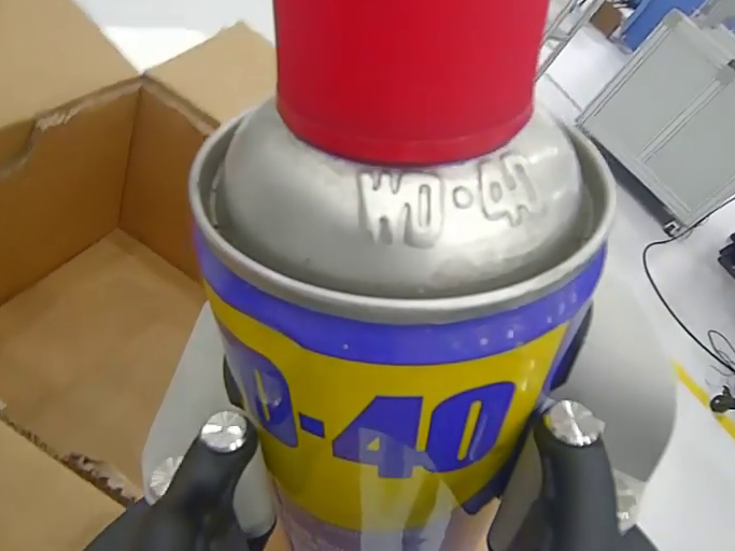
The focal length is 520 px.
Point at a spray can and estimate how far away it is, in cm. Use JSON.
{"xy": [399, 234], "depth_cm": 6.3}
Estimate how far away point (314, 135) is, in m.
0.065
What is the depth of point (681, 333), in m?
2.341
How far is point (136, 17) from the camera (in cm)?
179.0
